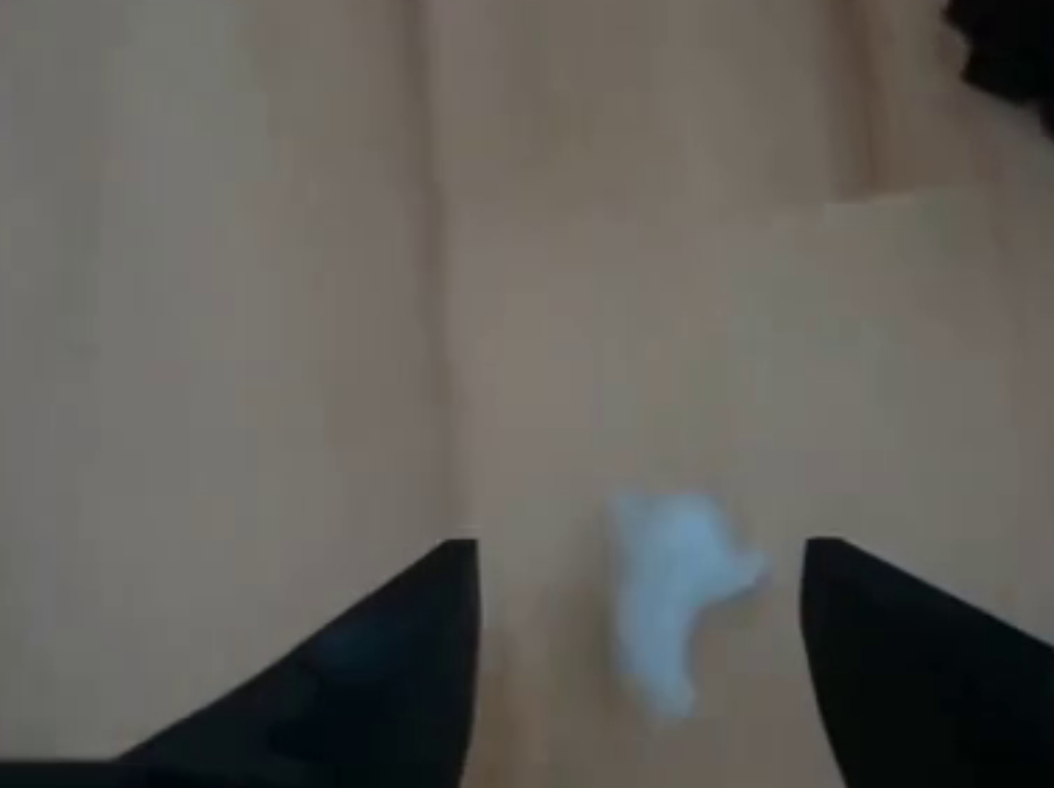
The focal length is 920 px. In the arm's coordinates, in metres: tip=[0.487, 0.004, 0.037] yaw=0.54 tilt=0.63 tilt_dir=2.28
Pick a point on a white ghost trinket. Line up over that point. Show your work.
White ghost trinket: at (672, 593)
Spot straight below the gripper: (647, 594)
Offset right in the image ≈ 0.004 m
Offset up in the image ≈ 0.000 m
Image right, in the arm's axes = (cos(yaw), sin(yaw)) = (cos(0.54), sin(0.54)) = (0.858, 0.514)
Image up, in the arm's axes = (-sin(yaw), cos(yaw)) = (-0.514, 0.858)
Move = offset right * image right + offset up * image up = 0.004 * (0.858, 0.514) + 0.000 * (-0.514, 0.858) = (0.003, 0.002) m
New position = tip + move = (0.487, 0.004) + (0.003, 0.002) = (0.490, 0.006) m
Distance to move = sqrt(0.003^2 + 0.002^2) = 0.004 m
Lined up before moving (within 0.02 m)? 0.004 < 0.02, so yes
